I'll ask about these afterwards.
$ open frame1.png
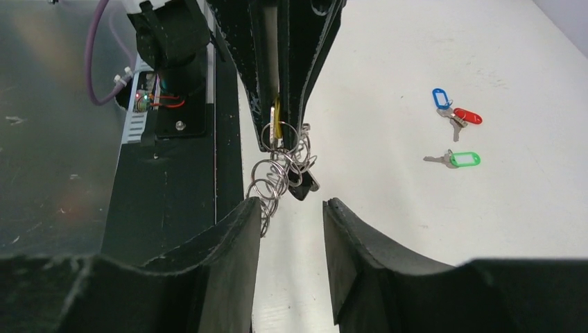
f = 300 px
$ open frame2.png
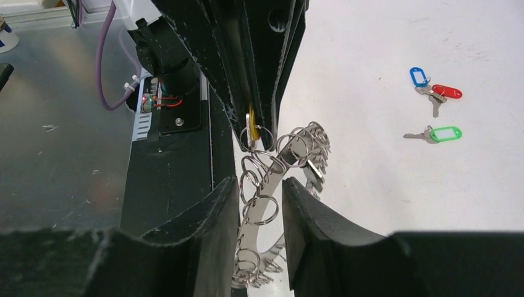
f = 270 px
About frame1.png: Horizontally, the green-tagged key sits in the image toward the right.
